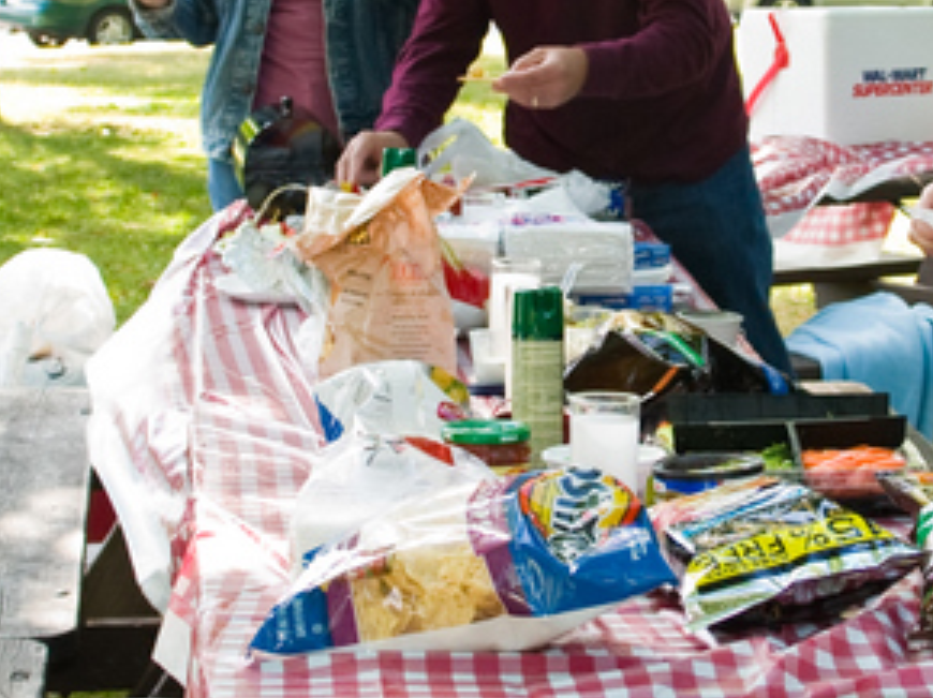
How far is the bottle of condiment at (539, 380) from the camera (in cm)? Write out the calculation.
Edge pixels: (536, 287), (536, 456)
Real span ≈ 21.5 cm
Apparent span = 456 - 287 = 169 px
Focal length ≈ 2130 px
Depth = focal length * real span / apparent span = 2130 * 21.5 / 169 = 271.0 cm
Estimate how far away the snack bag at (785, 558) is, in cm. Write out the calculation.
Edge pixels: (682, 606), (918, 549)
Real span ≈ 23.2 cm
Apparent span = sqrt((918 - 682)^2 + (606 - 549)^2) = 243 px
Depth = focal length * real span / apparent span = 2130 * 23.2 / 243 = 203.4 cm
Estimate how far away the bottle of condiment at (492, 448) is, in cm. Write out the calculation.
Edge pixels: (443, 432), (531, 450)
Real span ≈ 10.2 cm
Apparent span = sqrt((531 - 443)^2 + (450 - 432)^2) = 90 px
Depth = focal length * real span / apparent span = 2130 * 10.2 / 90 = 241.4 cm
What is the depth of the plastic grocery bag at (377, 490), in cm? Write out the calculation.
Edge pixels: (290, 563), (488, 468)
Real span ≈ 21.9 cm
Apparent span = sqrt((488 - 290)^2 + (563 - 468)^2) = 220 px
Depth = focal length * real span / apparent span = 2130 * 21.9 / 220 = 212.0 cm
